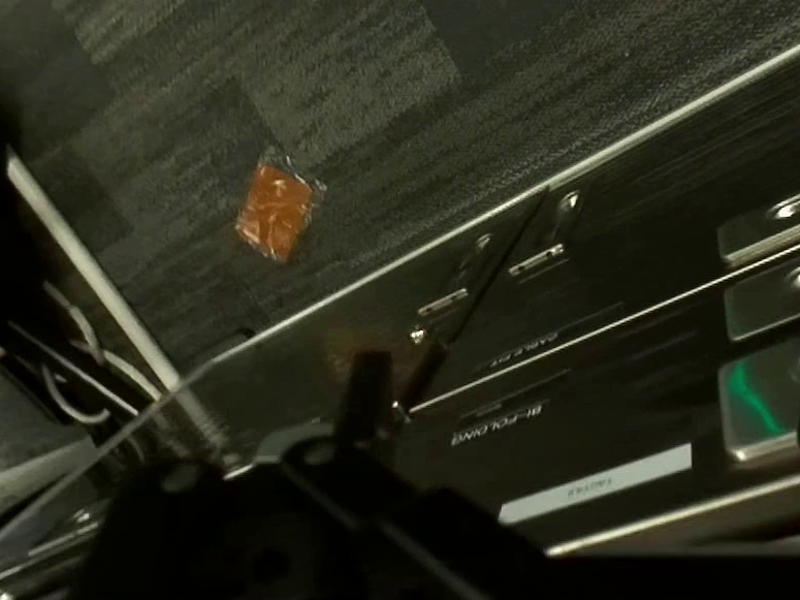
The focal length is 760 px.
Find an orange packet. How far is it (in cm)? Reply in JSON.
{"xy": [277, 213], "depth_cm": 117.9}
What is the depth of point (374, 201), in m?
1.129
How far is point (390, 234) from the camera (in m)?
1.145
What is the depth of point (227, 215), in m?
1.203
